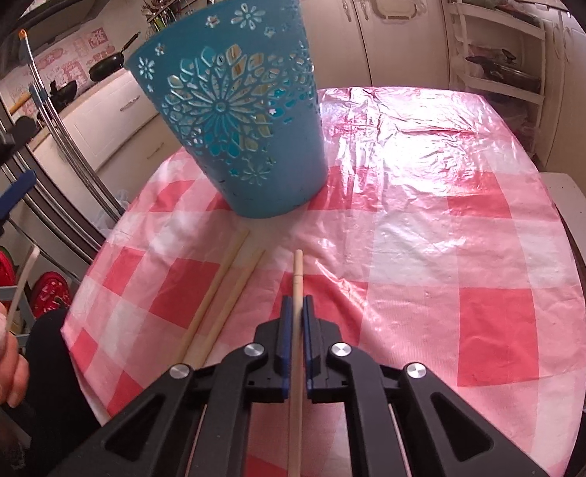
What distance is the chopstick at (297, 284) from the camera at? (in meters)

Estimated at 0.135 meters.

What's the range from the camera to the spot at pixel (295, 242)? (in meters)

Around 0.167 meters.

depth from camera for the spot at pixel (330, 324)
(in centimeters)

The spot at pixel (330, 324) sits about 9.5 centimeters away.

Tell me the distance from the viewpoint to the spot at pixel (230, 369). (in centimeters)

The spot at pixel (230, 369) sits about 6.4 centimeters away.

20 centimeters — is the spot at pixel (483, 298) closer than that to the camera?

Yes

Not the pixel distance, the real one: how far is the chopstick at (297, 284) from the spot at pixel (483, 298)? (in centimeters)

That's roughly 10.9 centimeters.

